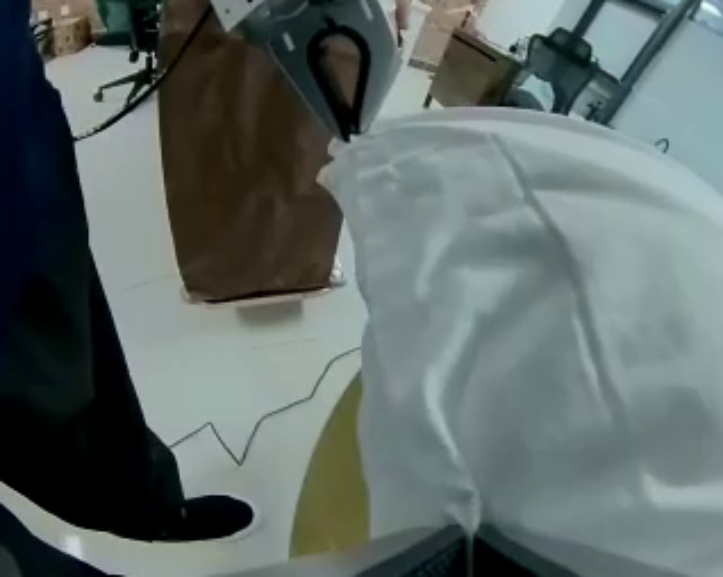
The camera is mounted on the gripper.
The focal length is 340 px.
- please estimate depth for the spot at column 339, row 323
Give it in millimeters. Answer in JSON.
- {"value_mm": 1174}
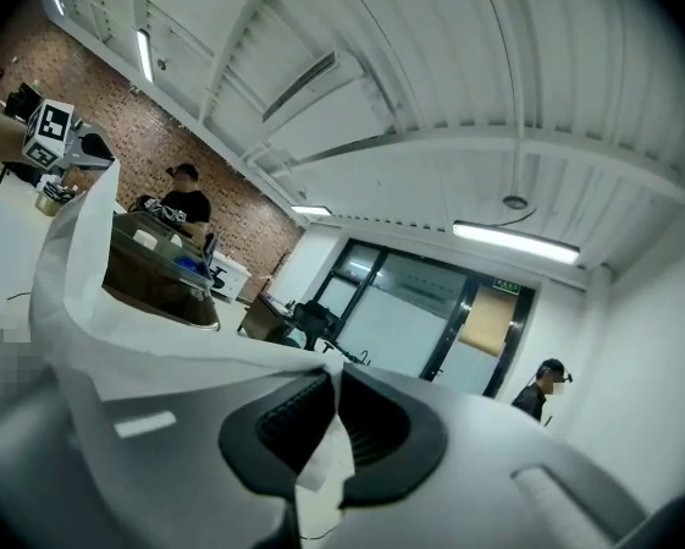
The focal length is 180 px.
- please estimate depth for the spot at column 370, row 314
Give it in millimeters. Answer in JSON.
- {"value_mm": 3119}
